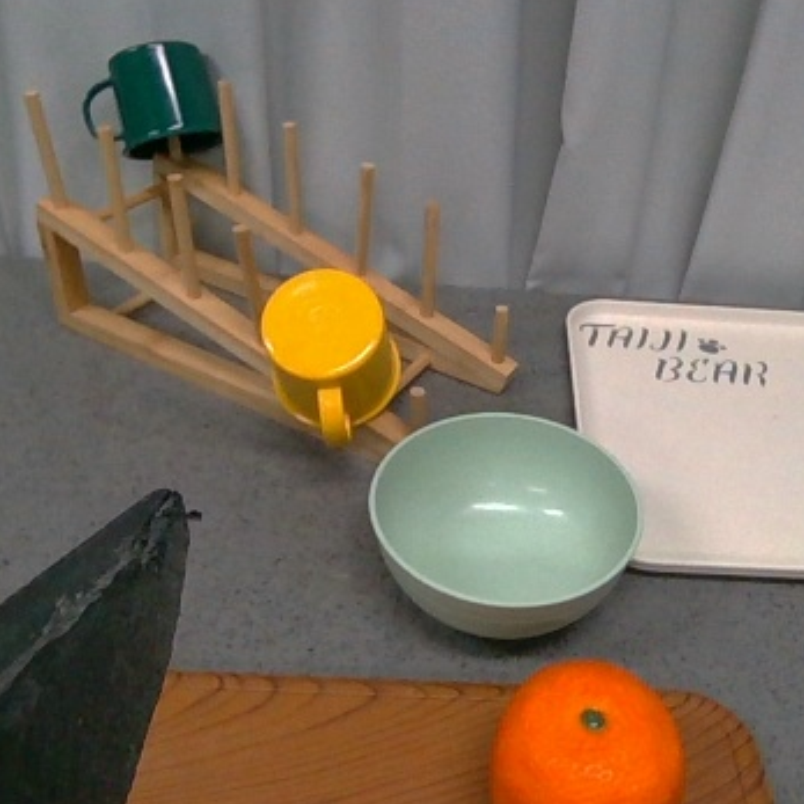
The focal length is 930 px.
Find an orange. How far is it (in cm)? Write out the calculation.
Pixel: (587, 749)
Opposite edges: (492, 773), (684, 773)
Apparent span = 684 - 492 = 192 px
Real span ≈ 6.9 cm
Depth = focal length · real span / apparent span = 930 · 6.9 / 192 = 33.4 cm
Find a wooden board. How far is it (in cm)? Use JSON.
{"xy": [279, 784], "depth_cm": 37.6}
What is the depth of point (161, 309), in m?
0.696
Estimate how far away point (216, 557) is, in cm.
49.4
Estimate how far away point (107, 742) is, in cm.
8.3
